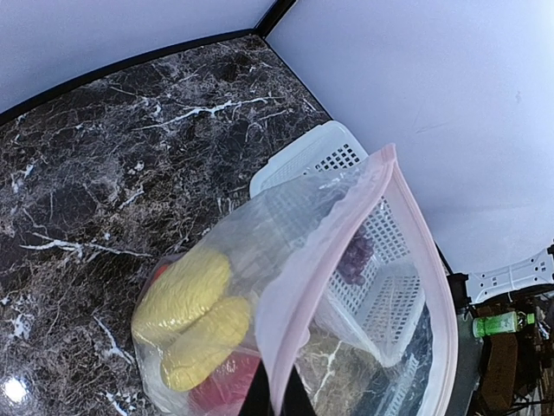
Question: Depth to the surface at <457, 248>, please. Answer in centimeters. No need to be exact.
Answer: about 71 centimeters

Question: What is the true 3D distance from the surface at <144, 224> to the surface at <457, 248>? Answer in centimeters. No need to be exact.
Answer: about 77 centimeters

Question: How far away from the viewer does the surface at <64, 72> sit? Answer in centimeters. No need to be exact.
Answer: about 35 centimeters

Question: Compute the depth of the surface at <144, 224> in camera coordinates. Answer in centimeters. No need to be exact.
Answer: about 36 centimeters

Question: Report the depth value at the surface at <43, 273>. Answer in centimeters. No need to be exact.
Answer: about 27 centimeters

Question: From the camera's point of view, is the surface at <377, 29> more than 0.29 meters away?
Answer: yep

